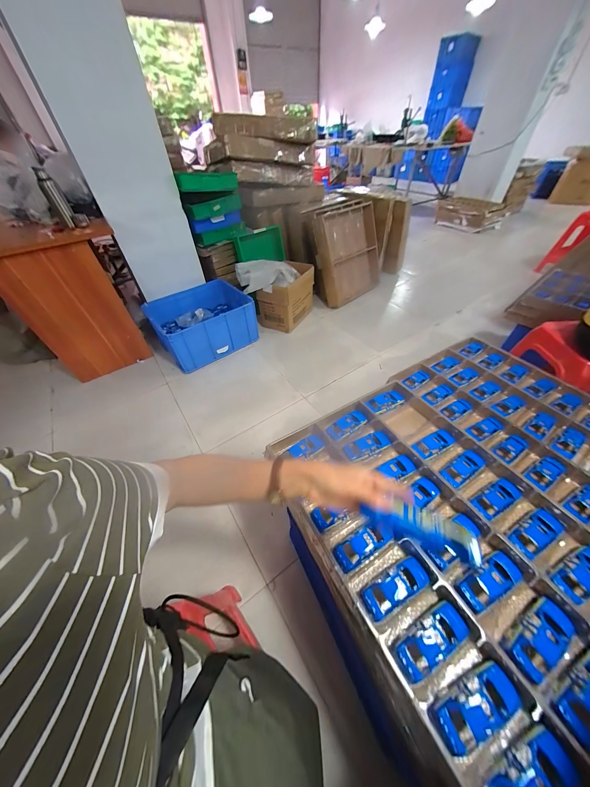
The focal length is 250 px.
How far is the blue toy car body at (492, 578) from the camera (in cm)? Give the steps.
Edges: (465, 602), (514, 562)
Real size ≈ 11.2 cm
Size in the image = √((514 - 465)² + (602 - 562)²) = 63 px
Depth = focal length × real size / size in the image = 250 × 11.2 / 63 = 44.4 cm
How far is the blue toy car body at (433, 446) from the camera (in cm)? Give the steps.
Edges: (417, 454), (450, 434)
Real size ≈ 9.9 cm
Size in the image = √((450 - 417)² + (454 - 434)²) = 39 px
Depth = focal length × real size / size in the image = 250 × 9.9 / 39 = 63.5 cm
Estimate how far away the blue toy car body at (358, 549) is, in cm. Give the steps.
Edges: (343, 571), (390, 535)
Real size ≈ 11.9 cm
Size in the image = √((390 - 343)² + (571 - 535)²) = 59 px
Depth = focal length × real size / size in the image = 250 × 11.9 / 59 = 50.4 cm
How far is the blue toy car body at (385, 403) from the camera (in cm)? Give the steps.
Edges: (369, 409), (400, 393)
Real size ≈ 10.4 cm
Size in the image = √((400 - 369)² + (409 - 393)²) = 35 px
Depth = focal length × real size / size in the image = 250 × 10.4 / 35 = 74.3 cm
